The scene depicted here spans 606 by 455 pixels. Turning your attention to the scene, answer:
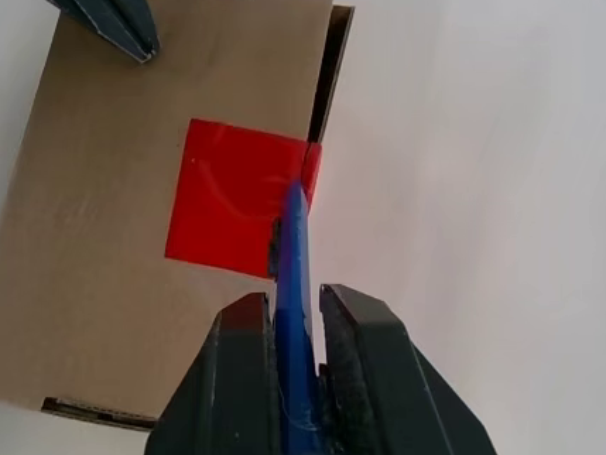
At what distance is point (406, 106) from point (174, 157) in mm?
118

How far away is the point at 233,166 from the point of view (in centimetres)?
14.7

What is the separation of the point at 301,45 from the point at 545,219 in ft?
0.410

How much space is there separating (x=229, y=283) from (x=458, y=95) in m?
0.143

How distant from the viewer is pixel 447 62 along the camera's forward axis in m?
0.239

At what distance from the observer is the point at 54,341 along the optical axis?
134 millimetres

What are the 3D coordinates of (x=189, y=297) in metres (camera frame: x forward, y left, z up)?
(0.138, 0.028, -0.017)

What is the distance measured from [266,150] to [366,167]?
3.33 inches

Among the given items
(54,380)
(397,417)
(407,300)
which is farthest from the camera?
(407,300)

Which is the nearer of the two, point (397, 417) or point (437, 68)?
point (397, 417)

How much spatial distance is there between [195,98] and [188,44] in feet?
0.054

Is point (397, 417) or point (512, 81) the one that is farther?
point (512, 81)

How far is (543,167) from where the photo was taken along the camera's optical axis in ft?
0.755

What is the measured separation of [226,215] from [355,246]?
3.33 inches

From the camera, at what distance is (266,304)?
8.7 cm

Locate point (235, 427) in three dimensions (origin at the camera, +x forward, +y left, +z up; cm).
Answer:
(6.0, 0.7, -2.2)

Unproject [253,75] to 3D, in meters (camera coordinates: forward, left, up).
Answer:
(0.155, 0.014, 0.041)

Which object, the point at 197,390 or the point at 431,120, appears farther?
the point at 431,120

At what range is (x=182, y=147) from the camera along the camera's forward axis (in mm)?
148

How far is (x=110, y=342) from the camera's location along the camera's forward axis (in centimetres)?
13.5

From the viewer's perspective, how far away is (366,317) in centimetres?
7.8

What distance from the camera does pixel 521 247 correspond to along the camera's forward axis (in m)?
0.221

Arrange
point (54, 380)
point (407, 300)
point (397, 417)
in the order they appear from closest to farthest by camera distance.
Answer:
1. point (397, 417)
2. point (54, 380)
3. point (407, 300)
